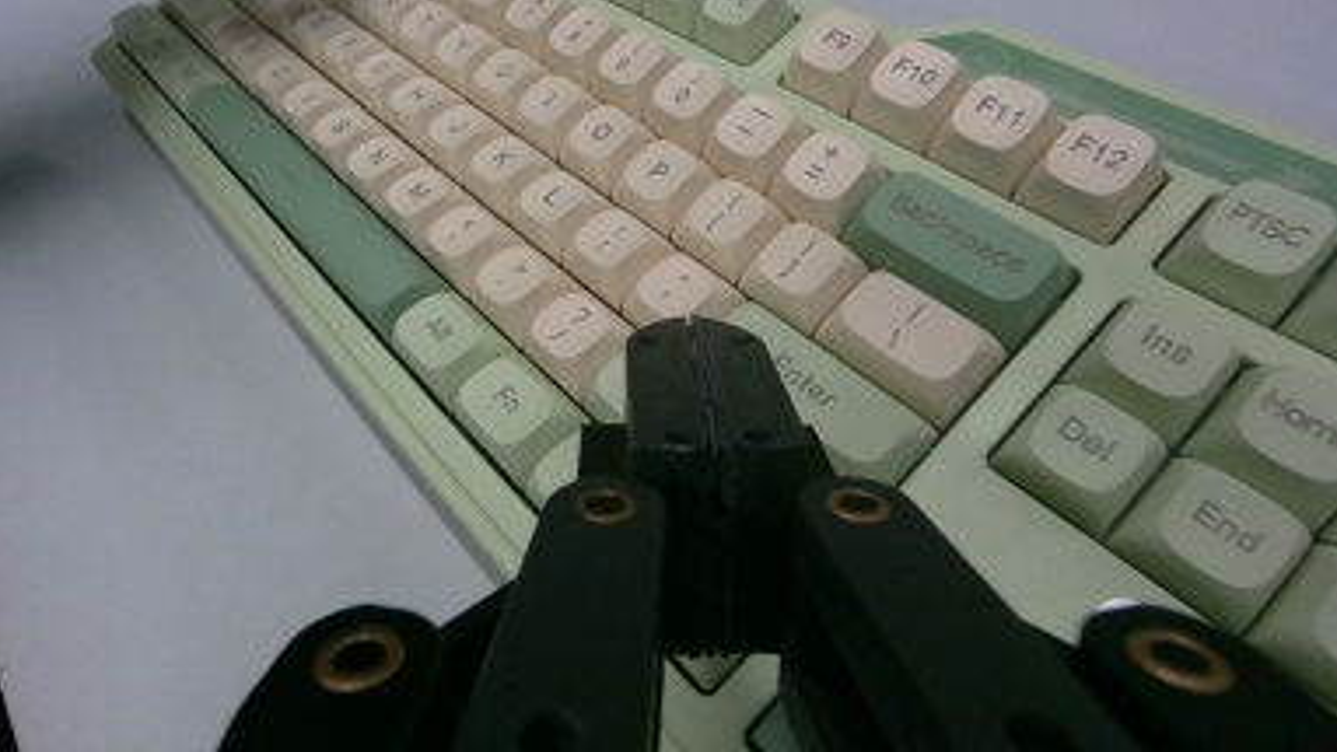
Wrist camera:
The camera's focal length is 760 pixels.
How long is the Backspace key at (953, 257), as best you can tell?
Answer: 0.035 m
The Backspace key at (953, 257) — how wide is it in reality?
Answer: 0.018 m
Tell me the distance from the camera to the Enter key at (820, 393).
Answer: 0.127 m
Tell me how far into the scene the Backspace key at (953, 257) sits, measured from the camera.
Answer: 0.131 m
